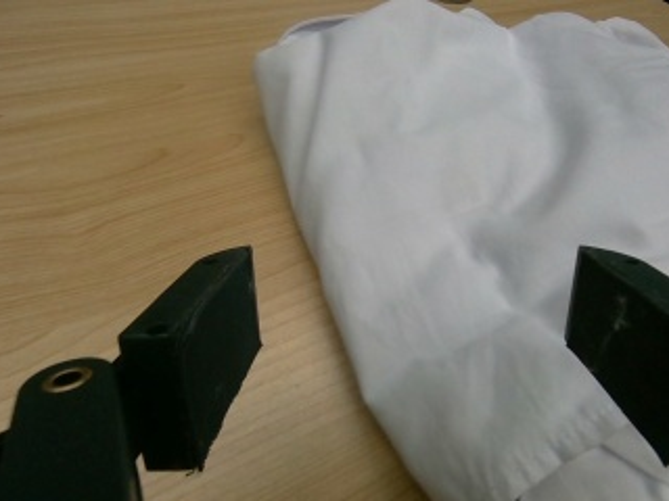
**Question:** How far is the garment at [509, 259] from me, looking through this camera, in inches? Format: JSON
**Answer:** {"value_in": 7.0}

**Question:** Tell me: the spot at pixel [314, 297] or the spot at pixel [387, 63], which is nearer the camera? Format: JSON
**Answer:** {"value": "spot at pixel [314, 297]"}

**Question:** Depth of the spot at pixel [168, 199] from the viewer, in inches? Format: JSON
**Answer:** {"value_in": 9.1}

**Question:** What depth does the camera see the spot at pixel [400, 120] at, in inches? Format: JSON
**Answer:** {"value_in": 8.7}

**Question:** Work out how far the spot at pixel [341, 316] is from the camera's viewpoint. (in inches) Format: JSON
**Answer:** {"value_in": 7.0}

